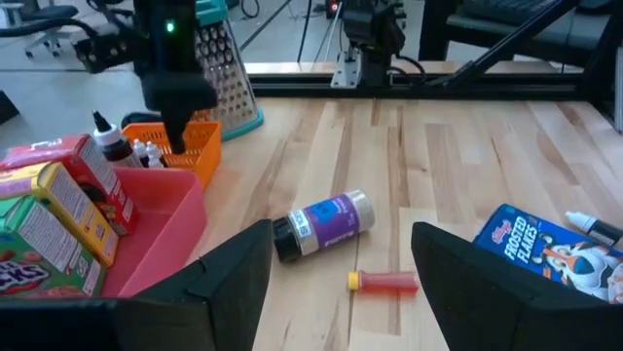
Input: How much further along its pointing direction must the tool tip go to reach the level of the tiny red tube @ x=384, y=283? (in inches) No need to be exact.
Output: 6
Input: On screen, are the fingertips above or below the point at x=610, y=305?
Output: above
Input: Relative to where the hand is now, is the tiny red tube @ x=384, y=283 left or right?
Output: right
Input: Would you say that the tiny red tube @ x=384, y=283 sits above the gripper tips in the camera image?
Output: no
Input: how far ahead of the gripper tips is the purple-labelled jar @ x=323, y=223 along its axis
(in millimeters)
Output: 190
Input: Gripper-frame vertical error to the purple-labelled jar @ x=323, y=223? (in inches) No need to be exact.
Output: 4 down
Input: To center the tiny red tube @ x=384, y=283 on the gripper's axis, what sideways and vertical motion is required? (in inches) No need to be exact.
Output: 2 right, then 5 down
